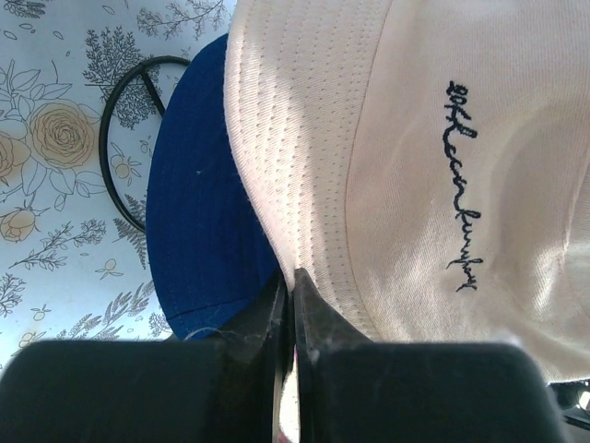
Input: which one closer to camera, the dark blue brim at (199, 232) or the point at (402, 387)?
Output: The point at (402, 387)
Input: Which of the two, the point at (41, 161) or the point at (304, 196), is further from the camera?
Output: The point at (41, 161)
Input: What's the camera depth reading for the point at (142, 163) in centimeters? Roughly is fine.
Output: 26 centimeters
